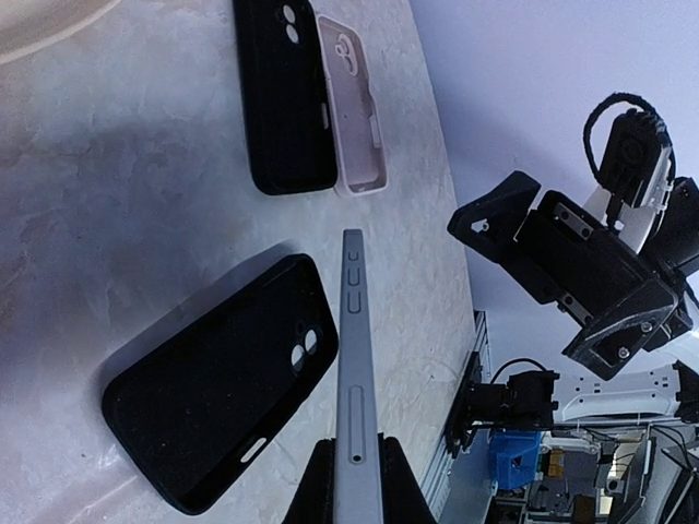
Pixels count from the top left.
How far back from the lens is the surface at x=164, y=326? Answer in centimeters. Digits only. 15.4
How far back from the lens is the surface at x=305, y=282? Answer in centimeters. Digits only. 23.8
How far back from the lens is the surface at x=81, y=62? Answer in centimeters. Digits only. 11.7
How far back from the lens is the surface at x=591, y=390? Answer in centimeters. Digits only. 45.6
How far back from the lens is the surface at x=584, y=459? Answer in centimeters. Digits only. 305.6
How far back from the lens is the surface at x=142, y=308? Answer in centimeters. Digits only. 14.6
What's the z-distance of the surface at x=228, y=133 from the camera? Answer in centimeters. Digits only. 19.4
